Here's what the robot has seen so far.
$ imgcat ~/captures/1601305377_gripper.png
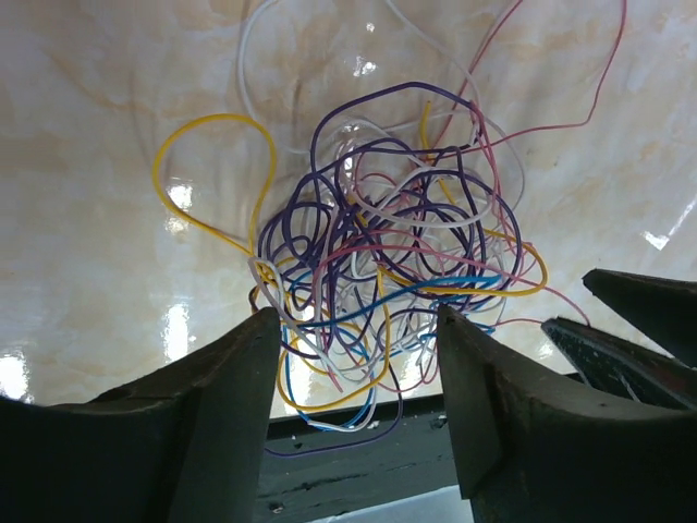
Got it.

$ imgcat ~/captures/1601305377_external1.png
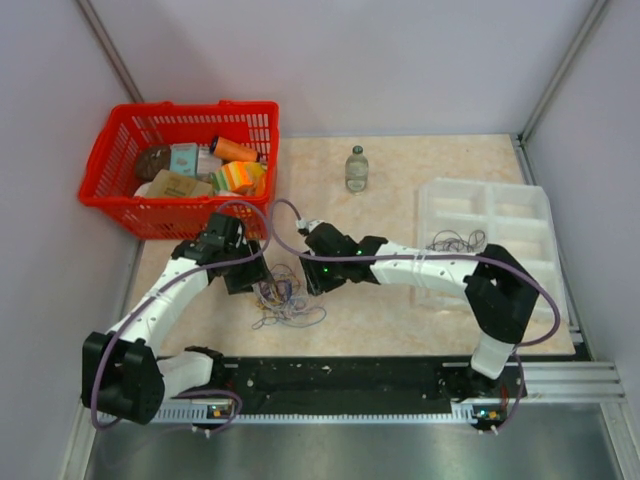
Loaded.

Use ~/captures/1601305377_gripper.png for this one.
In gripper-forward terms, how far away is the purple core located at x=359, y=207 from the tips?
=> Measured along the approach axis, the fingertips are short of the purple core located at x=359, y=207 by 7.3cm.
